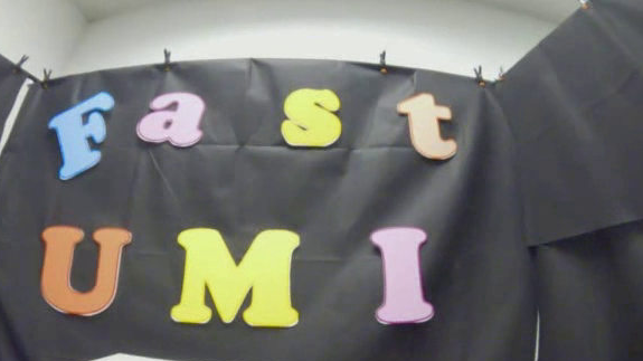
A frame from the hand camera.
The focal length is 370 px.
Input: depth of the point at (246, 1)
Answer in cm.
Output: Around 190.8 cm
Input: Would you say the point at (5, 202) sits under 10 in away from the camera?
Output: Nope
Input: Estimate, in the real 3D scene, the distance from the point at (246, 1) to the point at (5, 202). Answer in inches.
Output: Around 69.9 in
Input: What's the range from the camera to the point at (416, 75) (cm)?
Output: Around 123.7 cm
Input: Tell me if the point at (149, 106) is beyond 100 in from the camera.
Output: Nope
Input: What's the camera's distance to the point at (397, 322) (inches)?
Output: Around 32.6 in
